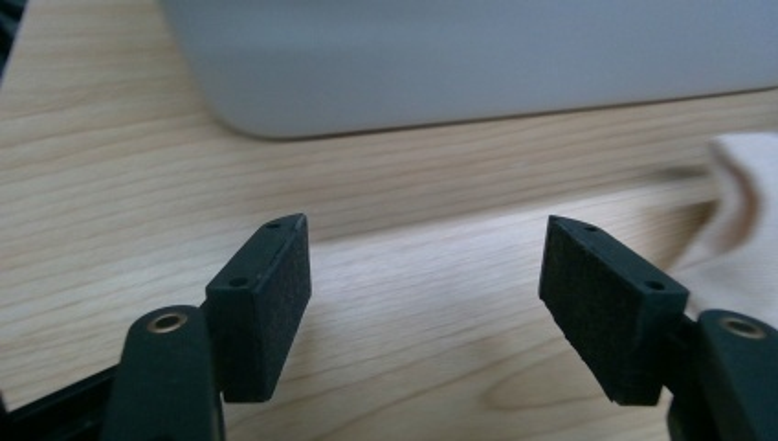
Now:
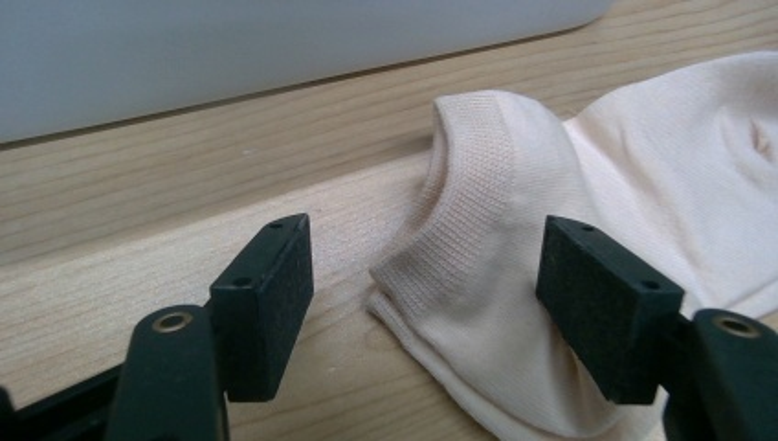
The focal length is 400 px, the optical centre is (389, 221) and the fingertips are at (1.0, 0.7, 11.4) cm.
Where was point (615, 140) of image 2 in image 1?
out of view
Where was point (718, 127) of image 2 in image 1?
out of view
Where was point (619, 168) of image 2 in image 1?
out of view
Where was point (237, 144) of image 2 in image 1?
[507, 157]
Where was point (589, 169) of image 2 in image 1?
out of view
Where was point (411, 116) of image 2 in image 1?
[651, 150]
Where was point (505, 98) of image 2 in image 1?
out of view
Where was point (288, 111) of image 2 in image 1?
[543, 134]
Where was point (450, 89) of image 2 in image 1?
[680, 129]
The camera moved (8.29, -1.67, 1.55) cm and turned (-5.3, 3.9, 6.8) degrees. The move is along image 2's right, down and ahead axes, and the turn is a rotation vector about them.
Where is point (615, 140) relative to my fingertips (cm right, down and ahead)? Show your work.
Same point in image 1: out of view, so can't triangulate
Depth by eye ≈ 13.9 cm
Right of the camera = (x − centre x) × depth ÷ focal length = (615 − 389) × 13.9 ÷ 400 = 7.9 cm
Down from the camera = (y − centre y) × depth ÷ focal length = (140 − 221) × 13.9 ÷ 400 = -2.8 cm
From the fingertips = (right, down, depth) − fingertips = (7.9, -2.8, 13.9) − (1.0, 0.7, 11.4) = (6.9, -3.5, 2.5) cm
Is that point where the fingertips would close? no
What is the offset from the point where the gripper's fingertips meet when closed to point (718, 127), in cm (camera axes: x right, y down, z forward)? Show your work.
Same point in image 1: out of view, so can't triangulate
Depth by eye ≈ 15.2 cm
Right of the camera ≈ 12.7 cm
Down from the camera ≈ -3.6 cm
From the fingertips = (right, down, depth) − fingertips = (12.7, -3.6, 15.2) − (1.0, 0.7, 11.4) = (11.7, -4.3, 3.8) cm
Is that point where the fingertips would close? no
